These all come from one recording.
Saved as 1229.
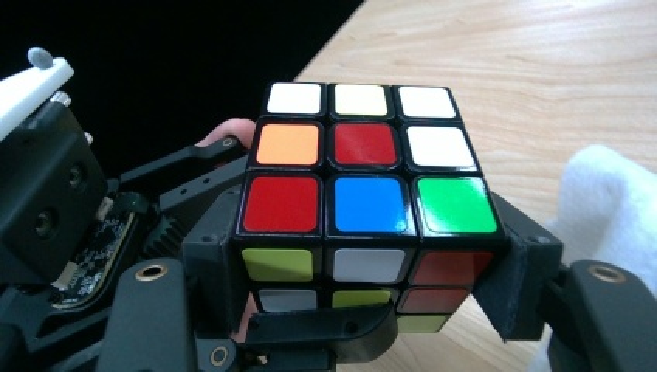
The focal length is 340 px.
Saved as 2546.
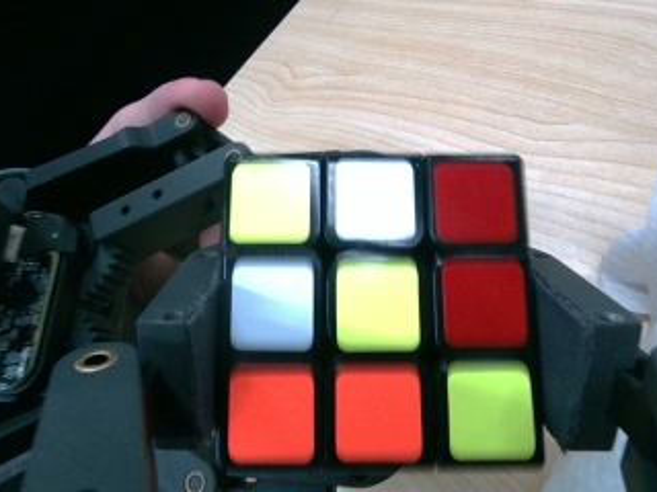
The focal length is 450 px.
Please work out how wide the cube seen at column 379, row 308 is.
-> 0.015 m
